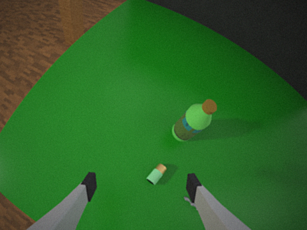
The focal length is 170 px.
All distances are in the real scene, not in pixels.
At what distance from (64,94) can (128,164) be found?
0.269 metres

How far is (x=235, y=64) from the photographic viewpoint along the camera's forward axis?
0.687 meters

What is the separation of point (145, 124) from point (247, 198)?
0.400 metres

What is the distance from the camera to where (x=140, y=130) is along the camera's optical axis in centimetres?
44.9

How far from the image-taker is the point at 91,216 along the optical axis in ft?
1.072

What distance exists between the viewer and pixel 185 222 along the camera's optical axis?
37.0 cm

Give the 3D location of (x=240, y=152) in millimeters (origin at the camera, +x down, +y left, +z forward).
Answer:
(121, -285, 496)

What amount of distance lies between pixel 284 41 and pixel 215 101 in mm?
548

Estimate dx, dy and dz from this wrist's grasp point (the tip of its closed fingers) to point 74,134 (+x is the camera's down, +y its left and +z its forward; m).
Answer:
(-0.016, 0.191, 0.241)

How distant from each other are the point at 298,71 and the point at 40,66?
2056 millimetres

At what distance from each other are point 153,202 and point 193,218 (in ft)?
0.405

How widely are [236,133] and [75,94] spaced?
0.527 metres

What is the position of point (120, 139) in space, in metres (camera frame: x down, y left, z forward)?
(0.063, 0.086, 0.425)

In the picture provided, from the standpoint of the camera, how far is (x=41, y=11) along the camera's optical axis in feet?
5.600

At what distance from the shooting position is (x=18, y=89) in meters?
1.209

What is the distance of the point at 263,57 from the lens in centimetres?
75.3

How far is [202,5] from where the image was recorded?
67.4cm

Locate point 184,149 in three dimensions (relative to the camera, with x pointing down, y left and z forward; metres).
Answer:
(0.094, -0.084, 0.456)

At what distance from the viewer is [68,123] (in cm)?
40.7

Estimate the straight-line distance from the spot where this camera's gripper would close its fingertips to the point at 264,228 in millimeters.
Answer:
566

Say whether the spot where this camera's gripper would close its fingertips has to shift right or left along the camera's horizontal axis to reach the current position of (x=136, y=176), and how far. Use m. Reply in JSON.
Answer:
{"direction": "left", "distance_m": 0.028}
